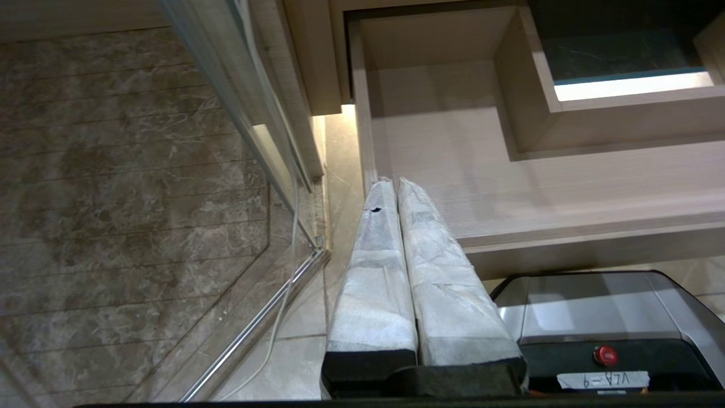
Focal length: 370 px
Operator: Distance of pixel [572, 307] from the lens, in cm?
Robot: 50.1 centimetres
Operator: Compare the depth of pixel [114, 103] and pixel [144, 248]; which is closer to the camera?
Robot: pixel [144, 248]
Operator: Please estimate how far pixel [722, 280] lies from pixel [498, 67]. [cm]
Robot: 64.6 centimetres
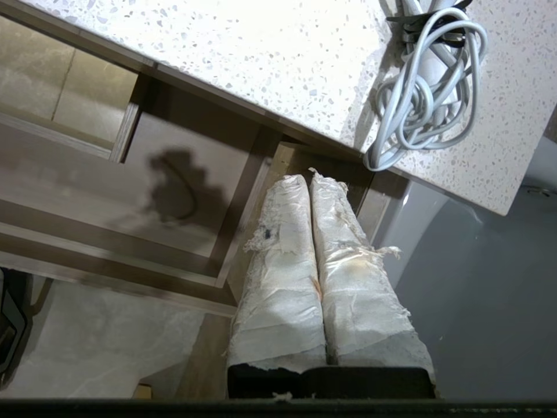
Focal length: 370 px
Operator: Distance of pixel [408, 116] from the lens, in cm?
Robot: 27.0 centimetres
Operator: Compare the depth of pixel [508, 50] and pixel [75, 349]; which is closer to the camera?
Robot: pixel [508, 50]
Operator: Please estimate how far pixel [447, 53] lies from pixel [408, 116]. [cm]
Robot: 4.8 centimetres
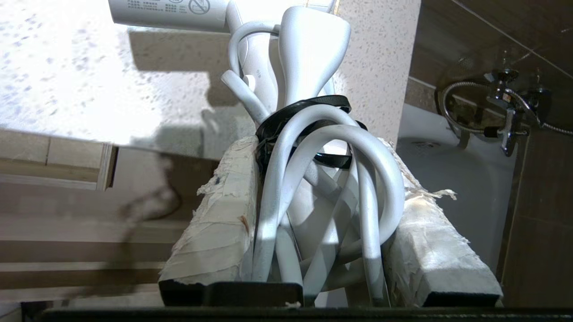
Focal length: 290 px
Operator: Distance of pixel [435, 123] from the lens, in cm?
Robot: 67.6 centimetres
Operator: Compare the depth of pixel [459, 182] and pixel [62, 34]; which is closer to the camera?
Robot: pixel [62, 34]
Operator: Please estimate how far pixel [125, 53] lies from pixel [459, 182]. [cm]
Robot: 92.7 centimetres
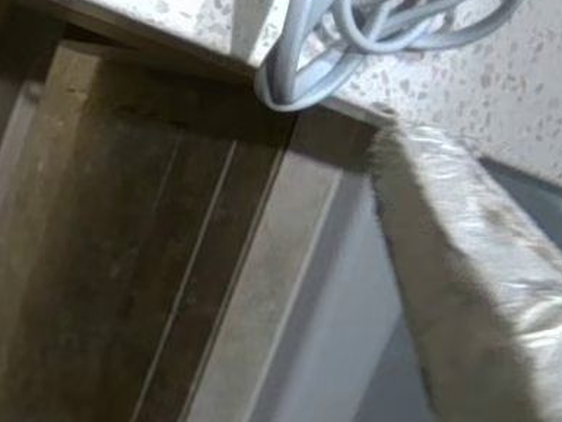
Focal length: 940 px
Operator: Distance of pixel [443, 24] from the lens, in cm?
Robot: 30.0 centimetres
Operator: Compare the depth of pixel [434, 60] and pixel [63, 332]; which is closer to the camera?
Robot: pixel [434, 60]
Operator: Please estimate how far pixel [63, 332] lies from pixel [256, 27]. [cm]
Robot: 51.6 centimetres
